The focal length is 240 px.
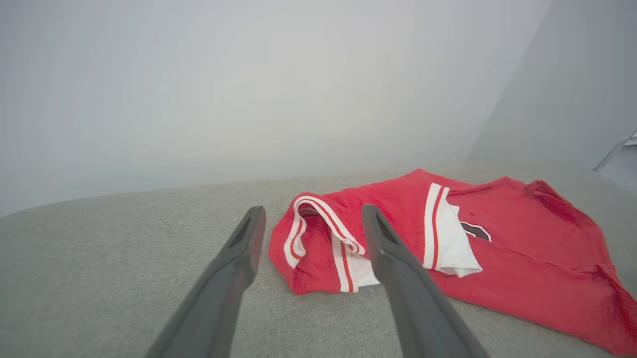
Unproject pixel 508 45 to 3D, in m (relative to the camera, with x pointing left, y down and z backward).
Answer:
(-0.404, -0.308, -0.501)

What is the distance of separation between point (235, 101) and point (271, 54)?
0.103 meters

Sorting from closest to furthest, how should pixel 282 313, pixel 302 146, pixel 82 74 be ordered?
pixel 282 313
pixel 82 74
pixel 302 146

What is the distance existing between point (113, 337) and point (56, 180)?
46.4 centimetres

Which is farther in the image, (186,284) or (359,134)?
(359,134)

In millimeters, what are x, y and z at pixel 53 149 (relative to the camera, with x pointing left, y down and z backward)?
(470, -72, -409)

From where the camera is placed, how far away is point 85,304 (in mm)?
187

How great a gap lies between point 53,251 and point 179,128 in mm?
283

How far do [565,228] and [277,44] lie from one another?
504 mm

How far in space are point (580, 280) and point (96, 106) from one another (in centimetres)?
70.9

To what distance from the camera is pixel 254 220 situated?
0.310 ft

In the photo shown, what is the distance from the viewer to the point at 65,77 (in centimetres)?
34.6

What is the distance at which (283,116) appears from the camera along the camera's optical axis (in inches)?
18.92

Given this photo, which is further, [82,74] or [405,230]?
[82,74]

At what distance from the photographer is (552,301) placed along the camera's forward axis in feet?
0.769

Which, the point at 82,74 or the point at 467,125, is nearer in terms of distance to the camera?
the point at 82,74

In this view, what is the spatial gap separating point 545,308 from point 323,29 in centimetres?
46.7

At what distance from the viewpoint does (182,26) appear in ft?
1.130

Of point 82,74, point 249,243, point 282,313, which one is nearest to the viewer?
point 249,243

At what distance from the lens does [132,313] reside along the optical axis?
186 millimetres

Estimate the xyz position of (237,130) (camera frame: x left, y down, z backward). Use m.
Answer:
(0.159, -0.116, -0.476)

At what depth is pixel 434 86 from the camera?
0.521 m

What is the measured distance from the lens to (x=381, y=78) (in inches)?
18.94
